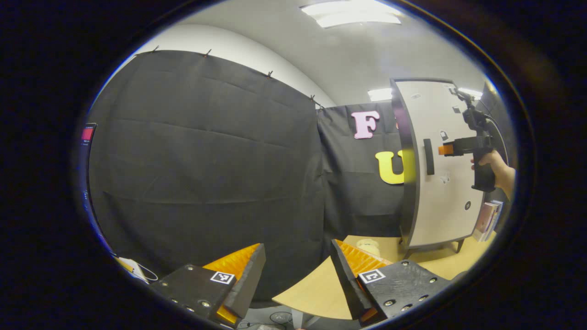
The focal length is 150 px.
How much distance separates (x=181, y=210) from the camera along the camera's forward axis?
0.479m

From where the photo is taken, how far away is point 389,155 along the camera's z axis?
1085 mm

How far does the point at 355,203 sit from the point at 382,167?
16.32 inches

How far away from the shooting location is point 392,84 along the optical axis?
476 millimetres

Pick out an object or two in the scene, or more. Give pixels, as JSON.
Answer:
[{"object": "wooden table", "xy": [316, 288]}]

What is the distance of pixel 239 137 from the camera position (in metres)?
0.766

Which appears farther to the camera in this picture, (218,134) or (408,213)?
(218,134)

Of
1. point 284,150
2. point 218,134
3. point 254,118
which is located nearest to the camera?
point 218,134

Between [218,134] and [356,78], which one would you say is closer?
[218,134]

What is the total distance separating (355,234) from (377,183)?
53.4 cm

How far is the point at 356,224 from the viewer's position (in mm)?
1070

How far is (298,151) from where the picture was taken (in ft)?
3.740

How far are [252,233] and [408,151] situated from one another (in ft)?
3.068

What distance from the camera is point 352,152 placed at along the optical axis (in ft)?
4.129

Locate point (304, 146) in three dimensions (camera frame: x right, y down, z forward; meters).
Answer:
(0.096, -0.195, 1.212)

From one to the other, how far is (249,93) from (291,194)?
85.3cm

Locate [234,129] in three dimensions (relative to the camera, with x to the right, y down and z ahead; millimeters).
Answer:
(-327, -240, 746)

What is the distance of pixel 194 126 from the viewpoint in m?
0.569
